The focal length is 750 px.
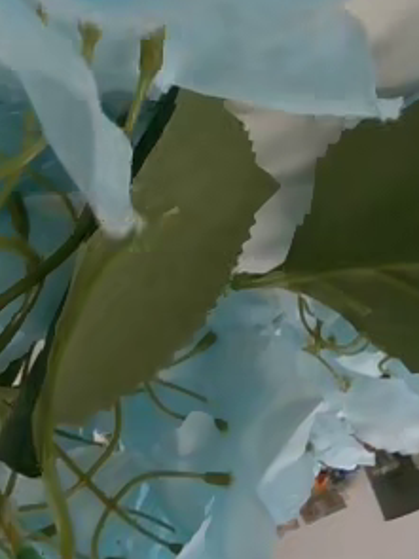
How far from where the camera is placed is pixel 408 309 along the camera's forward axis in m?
0.21

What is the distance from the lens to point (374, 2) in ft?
0.58

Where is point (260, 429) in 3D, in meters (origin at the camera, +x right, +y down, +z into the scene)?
(0.016, 0.049, 0.248)

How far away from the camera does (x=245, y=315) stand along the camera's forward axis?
25.6 centimetres

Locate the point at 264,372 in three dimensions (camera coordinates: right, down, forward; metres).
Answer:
(0.018, 0.031, 0.255)

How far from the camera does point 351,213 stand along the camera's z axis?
21.7 centimetres

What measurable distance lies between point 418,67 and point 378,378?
0.400 ft

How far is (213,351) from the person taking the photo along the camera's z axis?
257 millimetres

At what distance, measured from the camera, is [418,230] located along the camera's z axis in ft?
0.66

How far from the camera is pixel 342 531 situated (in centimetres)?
306.1

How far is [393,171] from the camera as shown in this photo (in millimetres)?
199

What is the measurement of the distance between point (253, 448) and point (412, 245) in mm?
86

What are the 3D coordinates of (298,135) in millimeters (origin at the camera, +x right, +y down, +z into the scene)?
(26, -43, 223)

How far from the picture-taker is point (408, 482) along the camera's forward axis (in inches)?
103.40

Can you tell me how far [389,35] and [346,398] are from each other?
0.494 feet
